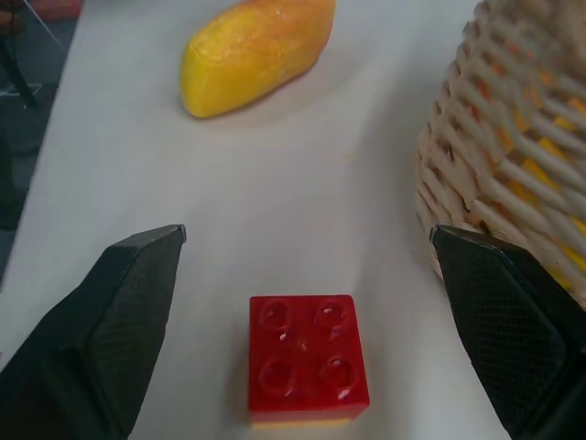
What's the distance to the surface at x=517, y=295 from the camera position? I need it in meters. Around 0.065 meters.
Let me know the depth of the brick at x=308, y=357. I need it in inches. Around 4.0 inches.
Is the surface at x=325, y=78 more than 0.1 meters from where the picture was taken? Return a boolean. True
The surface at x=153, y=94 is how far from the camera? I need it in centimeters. Around 21.6 centimeters.
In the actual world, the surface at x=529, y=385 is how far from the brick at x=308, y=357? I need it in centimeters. Around 5.5 centimeters.
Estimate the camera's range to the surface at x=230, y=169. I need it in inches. Around 7.3 inches.
